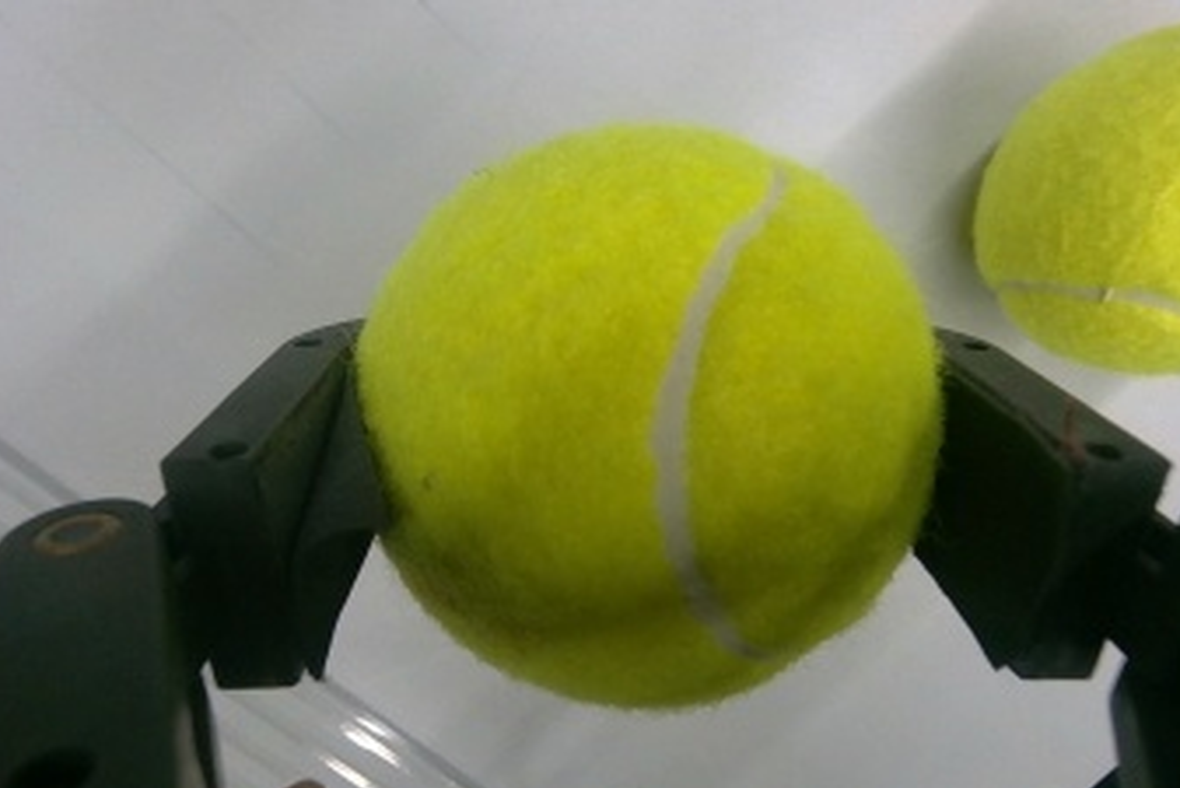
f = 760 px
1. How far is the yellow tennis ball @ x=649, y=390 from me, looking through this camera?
7.6 centimeters from the camera.
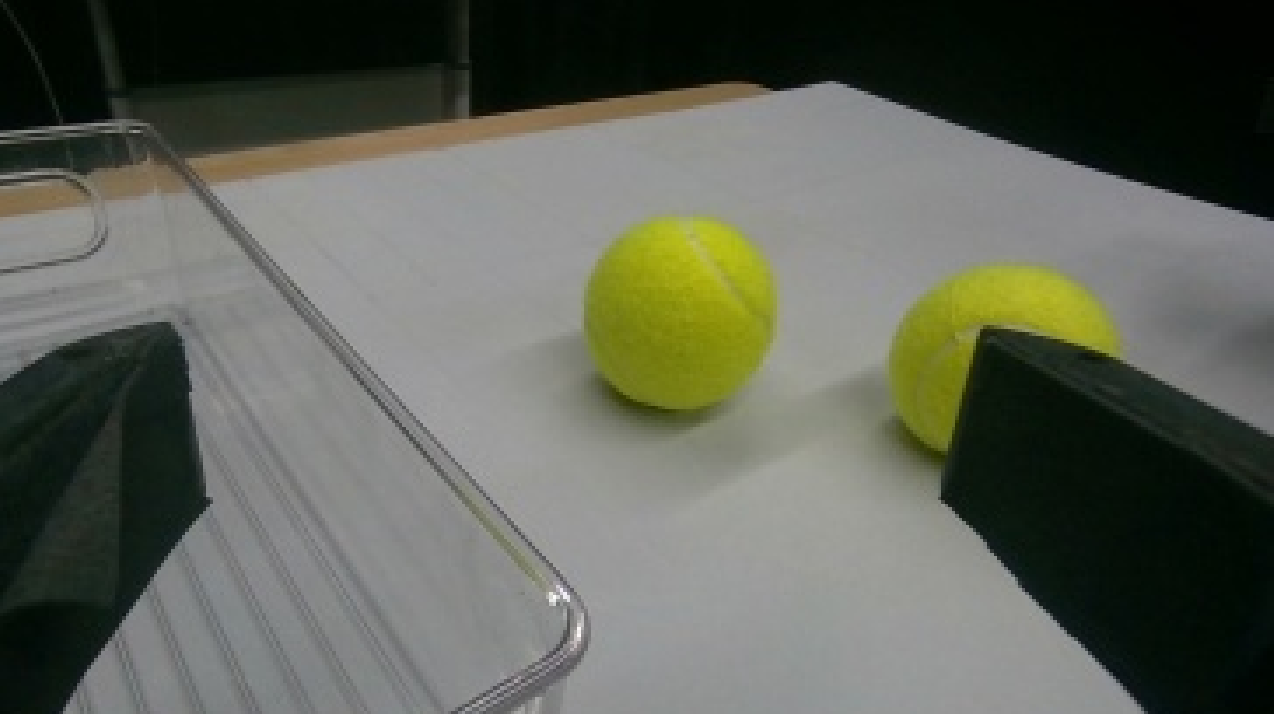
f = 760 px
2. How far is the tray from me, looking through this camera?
17.8 centimeters from the camera.
